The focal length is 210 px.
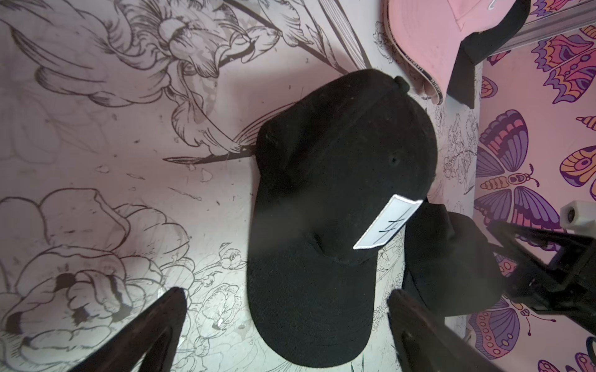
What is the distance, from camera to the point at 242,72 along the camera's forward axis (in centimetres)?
14.0

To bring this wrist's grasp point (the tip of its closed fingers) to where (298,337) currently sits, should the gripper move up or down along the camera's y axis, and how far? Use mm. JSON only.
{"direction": "down", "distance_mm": 57}

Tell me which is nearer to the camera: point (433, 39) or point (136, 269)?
point (136, 269)

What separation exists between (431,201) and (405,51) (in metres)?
0.238

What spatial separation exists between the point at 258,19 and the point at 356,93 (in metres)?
0.084

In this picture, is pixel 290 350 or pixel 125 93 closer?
pixel 125 93

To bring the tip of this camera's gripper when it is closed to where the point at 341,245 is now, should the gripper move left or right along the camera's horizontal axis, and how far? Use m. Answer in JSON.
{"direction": "right", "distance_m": 0.037}

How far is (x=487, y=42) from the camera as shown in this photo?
1.203 feet

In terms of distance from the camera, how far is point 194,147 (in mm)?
123

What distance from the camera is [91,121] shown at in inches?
3.78

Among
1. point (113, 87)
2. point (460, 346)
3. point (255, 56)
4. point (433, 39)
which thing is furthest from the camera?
point (433, 39)

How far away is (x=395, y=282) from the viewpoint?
0.285 metres

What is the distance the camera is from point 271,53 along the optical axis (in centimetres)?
15.3

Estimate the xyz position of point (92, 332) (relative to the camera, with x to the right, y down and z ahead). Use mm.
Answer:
(-93, 68, 99)

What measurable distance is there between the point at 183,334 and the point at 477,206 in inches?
28.81

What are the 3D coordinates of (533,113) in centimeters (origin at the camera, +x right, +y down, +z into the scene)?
(59.6, -15.5, 50.6)

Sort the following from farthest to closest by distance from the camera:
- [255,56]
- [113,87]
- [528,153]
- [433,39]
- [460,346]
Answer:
[528,153]
[433,39]
[255,56]
[113,87]
[460,346]

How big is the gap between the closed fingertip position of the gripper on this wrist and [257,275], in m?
0.057

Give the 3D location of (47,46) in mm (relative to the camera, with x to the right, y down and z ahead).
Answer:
(-101, -53, 87)

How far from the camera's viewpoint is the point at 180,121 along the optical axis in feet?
0.389

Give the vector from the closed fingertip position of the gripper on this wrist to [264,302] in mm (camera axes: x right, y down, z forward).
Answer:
(-16, 29, 52)

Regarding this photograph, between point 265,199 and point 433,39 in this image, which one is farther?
point 433,39

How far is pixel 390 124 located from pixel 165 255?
6.01 inches

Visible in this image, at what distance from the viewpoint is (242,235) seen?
0.144 m

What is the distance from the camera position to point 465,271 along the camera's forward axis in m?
0.291

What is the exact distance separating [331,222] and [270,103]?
91mm

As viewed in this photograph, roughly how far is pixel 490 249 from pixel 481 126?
0.435m
